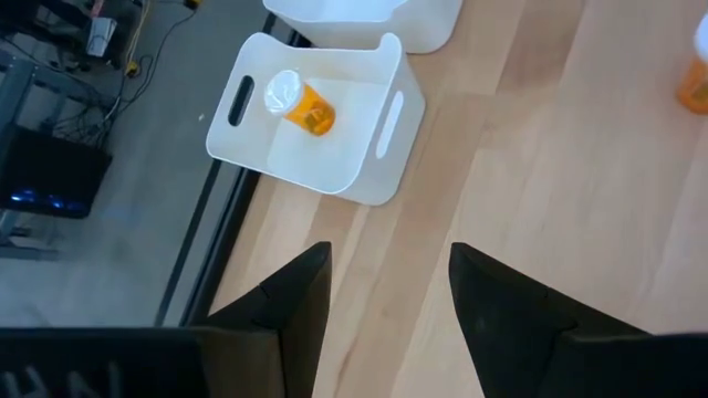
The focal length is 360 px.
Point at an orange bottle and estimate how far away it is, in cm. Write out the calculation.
Pixel: (300, 101)
Endpoints: (270, 80), (326, 132)
Apparent span = sqrt((326 - 270)**2 + (132 - 80)**2) = 76 px
True span ~ 7.8 cm
Distance from the camera = focal length * true span / apparent span = 360 * 7.8 / 76 = 36.9 cm
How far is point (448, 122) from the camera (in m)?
0.33
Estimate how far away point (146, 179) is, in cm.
223.2
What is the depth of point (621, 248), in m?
0.25
